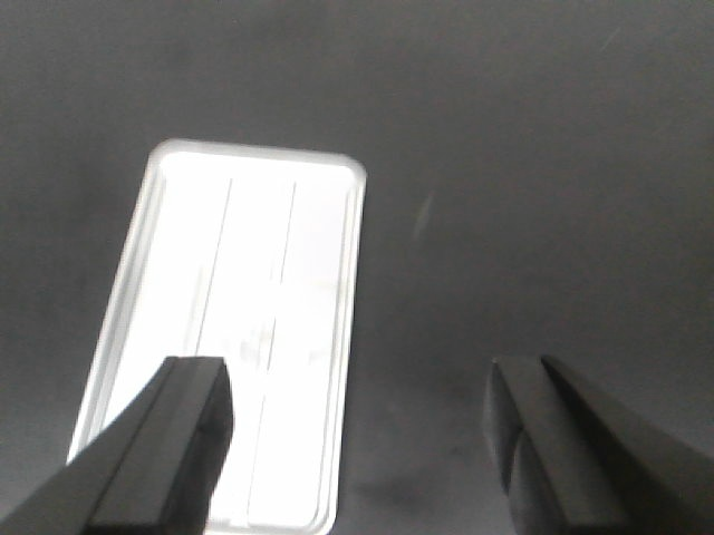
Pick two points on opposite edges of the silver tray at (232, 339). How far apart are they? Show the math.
Actual span ≈ 14.9 cm
Edges: (101, 328), (348, 350)
Apparent span = sqrt((348 - 101)^2 + (350 - 328)^2) = 248 px
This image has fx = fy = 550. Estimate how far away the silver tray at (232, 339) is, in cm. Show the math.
Distance = focal length * actual span / apparent span = 550 * 14.9 / 248 = 33.0 cm
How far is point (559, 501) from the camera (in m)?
0.073
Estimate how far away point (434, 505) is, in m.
0.303
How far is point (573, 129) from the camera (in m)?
0.410
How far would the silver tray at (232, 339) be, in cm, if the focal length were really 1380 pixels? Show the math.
Distance = focal length * actual span / apparent span = 1380 * 14.9 / 248 = 82.9 cm
